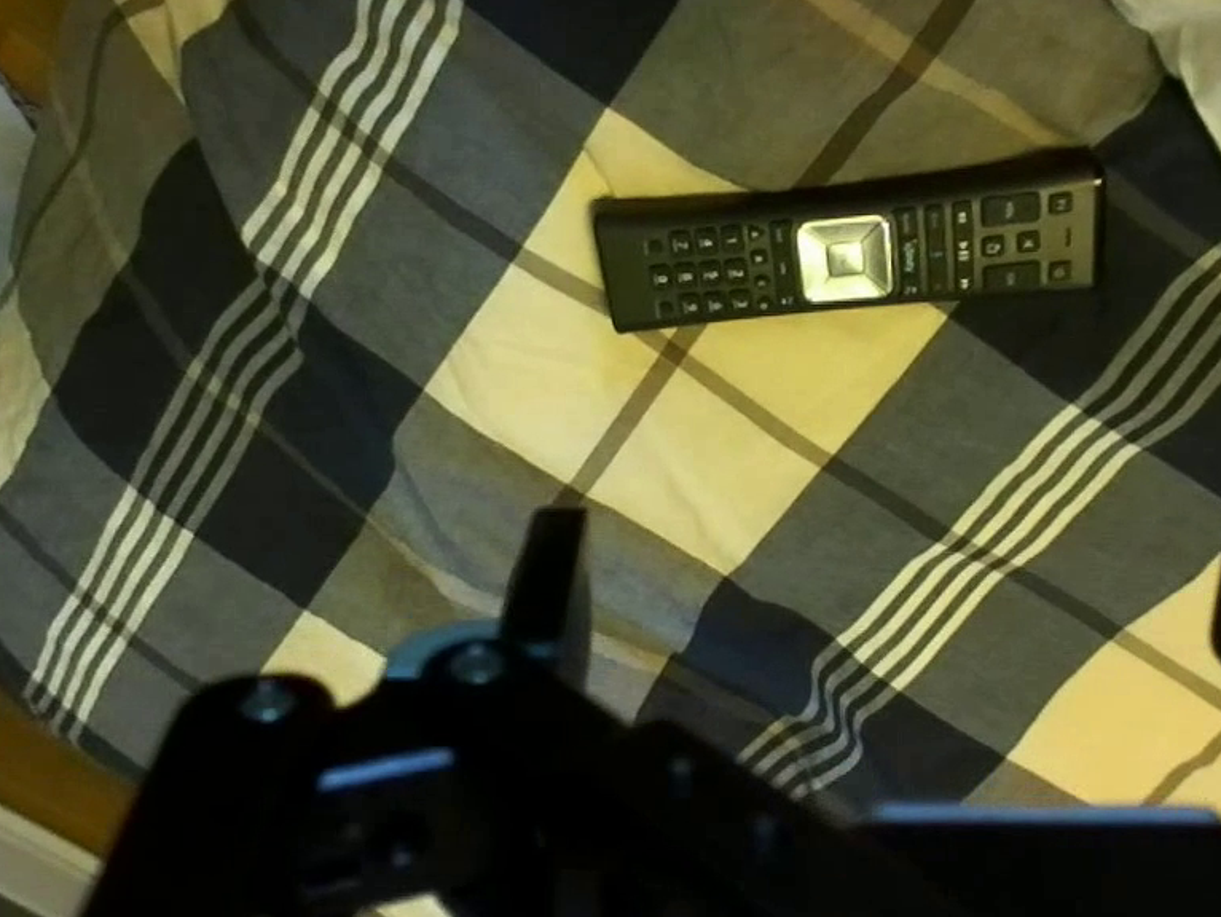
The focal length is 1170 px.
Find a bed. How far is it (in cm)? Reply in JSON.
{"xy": [542, 405], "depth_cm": 49.7}
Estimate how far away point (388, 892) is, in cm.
11.6
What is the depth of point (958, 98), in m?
0.417
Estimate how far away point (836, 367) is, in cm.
47.4
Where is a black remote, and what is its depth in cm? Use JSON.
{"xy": [683, 270], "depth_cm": 45.1}
